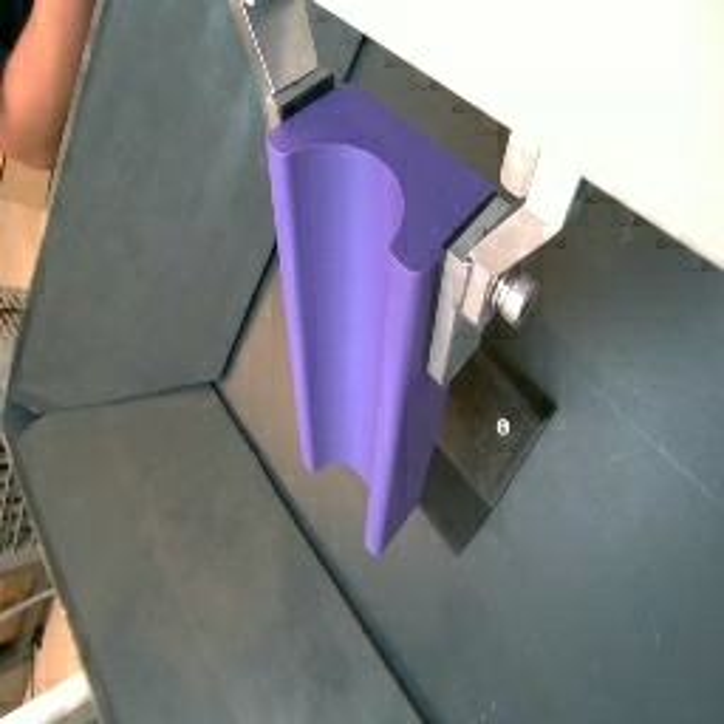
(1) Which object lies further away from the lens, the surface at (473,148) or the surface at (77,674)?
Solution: the surface at (77,674)
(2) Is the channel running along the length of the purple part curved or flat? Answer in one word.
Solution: Curved
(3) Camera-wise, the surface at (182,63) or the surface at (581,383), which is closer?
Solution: the surface at (581,383)
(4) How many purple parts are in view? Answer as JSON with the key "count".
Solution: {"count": 1}
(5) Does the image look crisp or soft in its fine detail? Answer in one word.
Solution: Soft
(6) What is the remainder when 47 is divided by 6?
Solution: The remainder is 5, since 6 times 7 is 42.
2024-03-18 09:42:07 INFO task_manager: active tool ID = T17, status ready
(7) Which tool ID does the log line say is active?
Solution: The active tool ID is T17.
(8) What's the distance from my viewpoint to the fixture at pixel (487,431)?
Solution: about 13.6 inches
